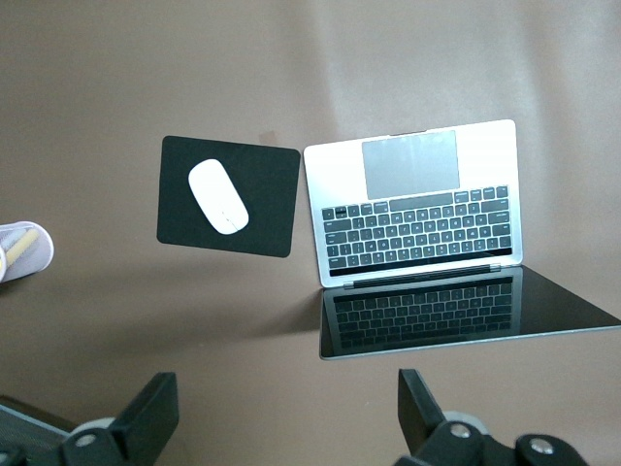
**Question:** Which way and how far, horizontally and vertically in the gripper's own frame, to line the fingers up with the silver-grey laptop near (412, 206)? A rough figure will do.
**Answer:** The gripper should go 16 centimeters right and 7 centimeters up.

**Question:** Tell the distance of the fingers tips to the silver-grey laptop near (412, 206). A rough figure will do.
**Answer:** 43 centimeters from the fingertips.

